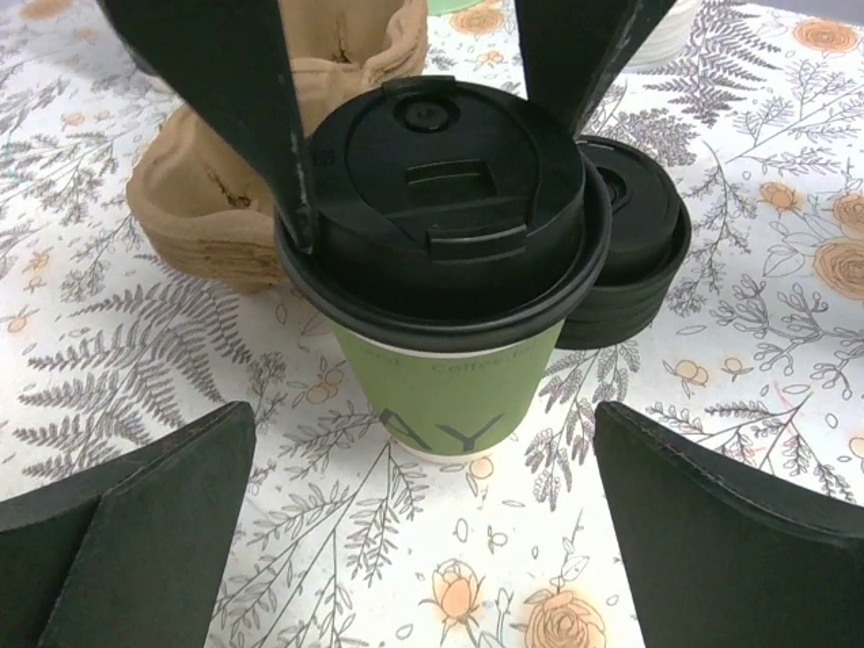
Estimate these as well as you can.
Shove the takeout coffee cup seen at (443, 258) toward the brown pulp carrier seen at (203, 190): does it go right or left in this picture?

Left.

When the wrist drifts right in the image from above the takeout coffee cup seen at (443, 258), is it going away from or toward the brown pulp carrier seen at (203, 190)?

Away from.

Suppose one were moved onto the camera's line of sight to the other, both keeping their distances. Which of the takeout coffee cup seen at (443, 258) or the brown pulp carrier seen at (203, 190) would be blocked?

The brown pulp carrier.

